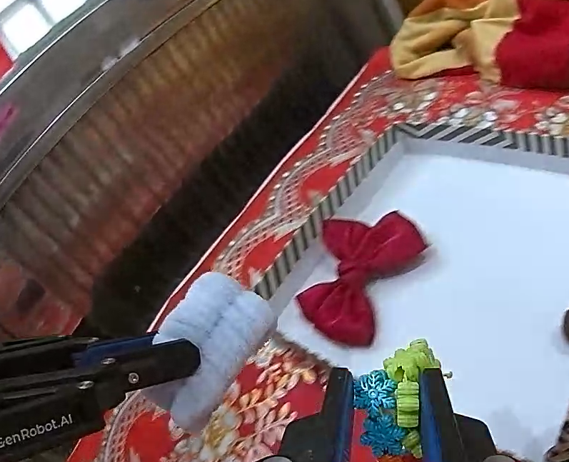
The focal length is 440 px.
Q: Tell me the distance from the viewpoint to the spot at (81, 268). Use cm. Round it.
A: The spot at (81, 268) sits about 50 centimetres away.
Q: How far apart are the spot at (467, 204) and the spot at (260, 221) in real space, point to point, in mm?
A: Close to 225 millimetres.
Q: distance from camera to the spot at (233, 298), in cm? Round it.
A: About 23 centimetres.
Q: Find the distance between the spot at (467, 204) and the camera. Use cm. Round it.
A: About 33 centimetres from the camera.
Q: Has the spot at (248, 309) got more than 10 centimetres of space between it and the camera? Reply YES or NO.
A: YES
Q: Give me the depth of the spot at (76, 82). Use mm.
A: That's 457 millimetres.
